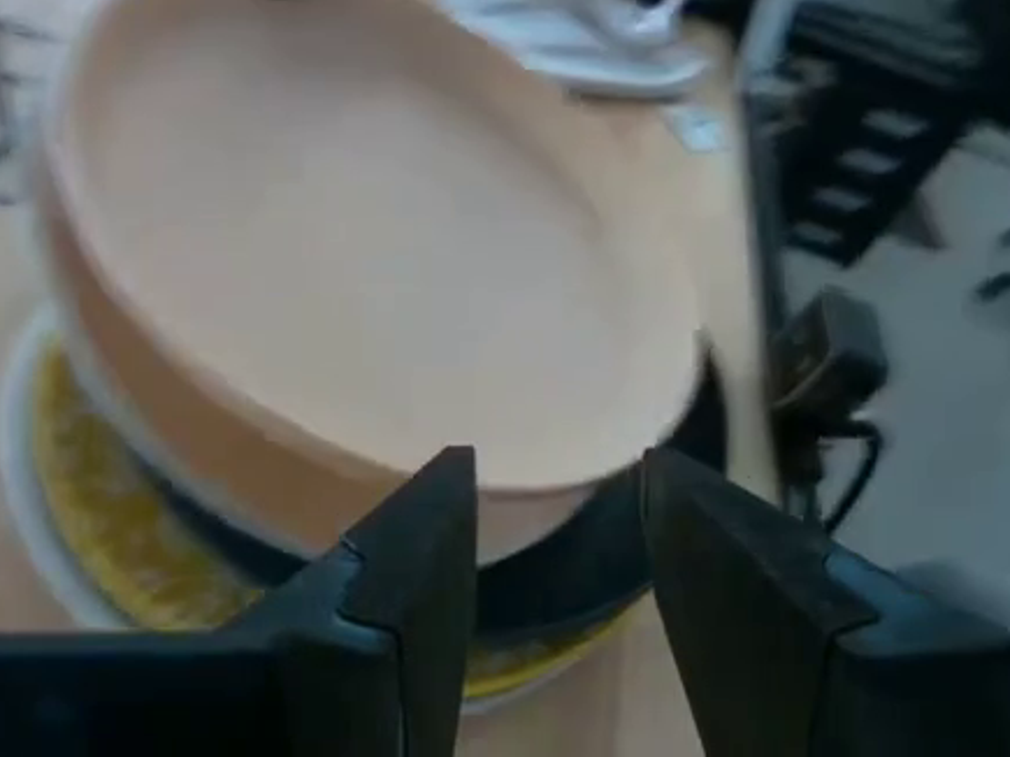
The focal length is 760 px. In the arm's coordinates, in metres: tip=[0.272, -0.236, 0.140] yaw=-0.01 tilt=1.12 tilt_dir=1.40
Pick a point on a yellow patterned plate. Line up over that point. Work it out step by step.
Yellow patterned plate: pixel (154, 570)
Going straight down, the gripper lands at: (364, 748)
Offset right in the image ~ -0.064 m
Offset up in the image ~ 0.027 m
Image right, in the arm's axes = (cos(yaw), sin(yaw)) = (cos(-0.01), sin(-0.01)) = (1.000, -0.010)
Image up, in the arm's axes = (-sin(yaw), cos(yaw)) = (0.010, 1.000)
Move = offset right * image right + offset up * image up = -0.064 * (1.000, -0.010) + 0.027 * (0.010, 1.000) = (-0.064, 0.028) m
Target = tip + move = (0.272, -0.236) + (-0.064, 0.028) = (0.208, -0.208) m
Length of the move = sqrt((-0.064)**2 + 0.028**2) = 0.070 m
Lined up before the move (within 0.02 m)? 0.070 >= 0.02, so no
